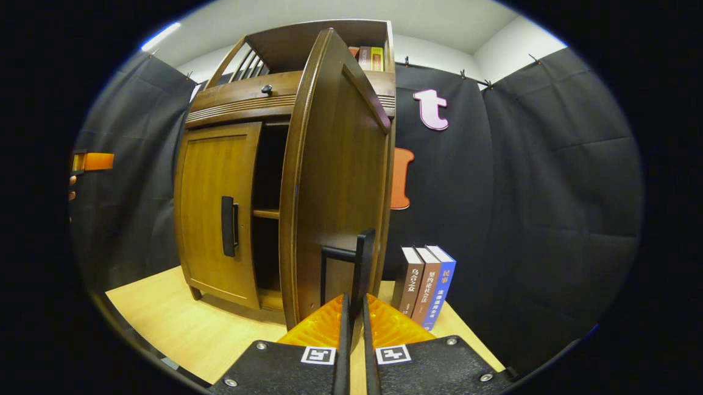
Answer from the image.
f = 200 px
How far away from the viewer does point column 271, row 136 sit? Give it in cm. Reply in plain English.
Roughly 50.2 centimeters.
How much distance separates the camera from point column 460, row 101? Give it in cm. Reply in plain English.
I'd estimate 92.1 centimeters.
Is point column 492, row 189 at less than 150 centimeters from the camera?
Yes.
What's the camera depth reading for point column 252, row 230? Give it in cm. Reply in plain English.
That's 41.5 centimeters.
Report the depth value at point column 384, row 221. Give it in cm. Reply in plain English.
Its depth is about 39.8 centimeters.
